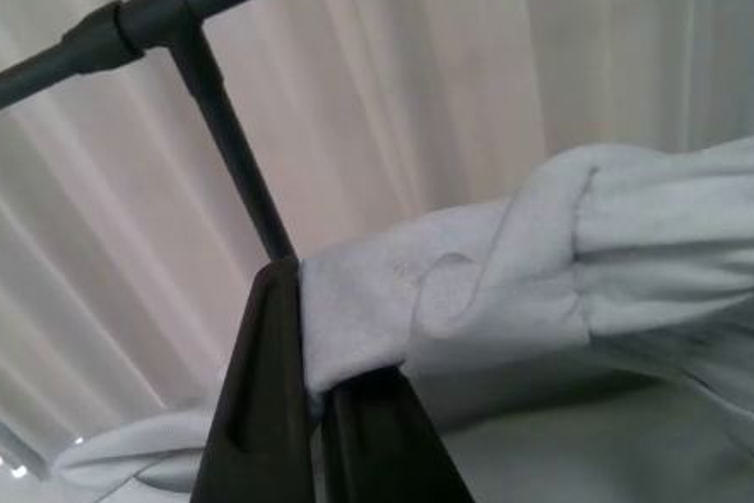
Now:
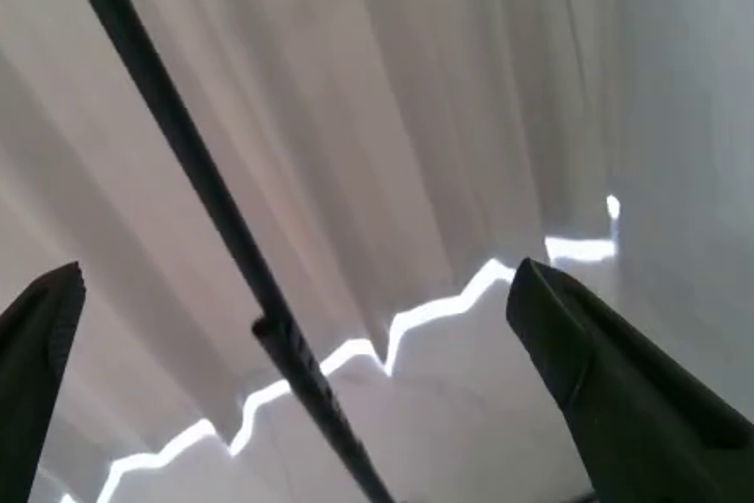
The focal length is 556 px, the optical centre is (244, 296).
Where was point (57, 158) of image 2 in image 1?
[215, 154]
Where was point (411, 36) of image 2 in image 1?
[582, 95]
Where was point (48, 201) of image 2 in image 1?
[202, 188]
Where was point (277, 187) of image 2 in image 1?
[408, 214]
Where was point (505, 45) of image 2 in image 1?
[693, 116]
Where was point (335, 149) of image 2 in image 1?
[475, 189]
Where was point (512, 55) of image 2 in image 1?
[699, 128]
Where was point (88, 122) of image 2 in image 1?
[247, 129]
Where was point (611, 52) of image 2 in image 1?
out of view
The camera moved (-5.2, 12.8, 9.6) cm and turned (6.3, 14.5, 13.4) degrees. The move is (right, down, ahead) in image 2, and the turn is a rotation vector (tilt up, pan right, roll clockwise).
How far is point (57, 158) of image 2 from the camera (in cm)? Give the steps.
Same point in image 1: (215, 154)
Lens distortion: small
Without the rotation = (215, 154) rotated by (-6.3, -14.5, -13.4) degrees = (45, 239)
Disparity in y = 239 − 158 = 81 px
Pixels from centre = 239 − 296 = -57 px
Depth = (focal length × move down − pixels from centre × move ahead) / disparity = (556 × 12.8 − (-57) × 9.6) / 81 = (7116.8 − (-547.2)) / 81 = 7664 / 81 = 94.6 cm
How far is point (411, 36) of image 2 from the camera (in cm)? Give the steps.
Same point in image 1: (582, 95)
Lens distortion: too large to triangulate
Depth ≈ 93.5 cm
